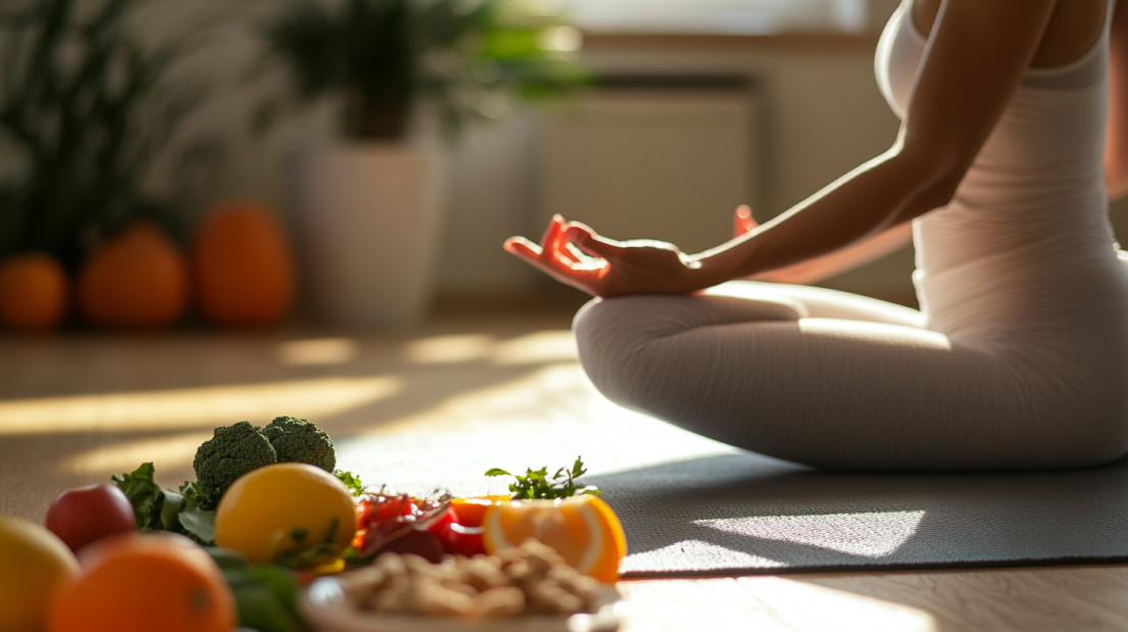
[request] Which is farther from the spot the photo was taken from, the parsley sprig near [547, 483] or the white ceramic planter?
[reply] the white ceramic planter
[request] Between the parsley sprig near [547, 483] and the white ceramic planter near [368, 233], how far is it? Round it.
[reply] ~1.8 m
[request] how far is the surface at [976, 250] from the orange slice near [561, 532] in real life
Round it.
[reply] ~0.5 m
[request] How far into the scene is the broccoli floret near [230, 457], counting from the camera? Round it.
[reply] ~1.1 m
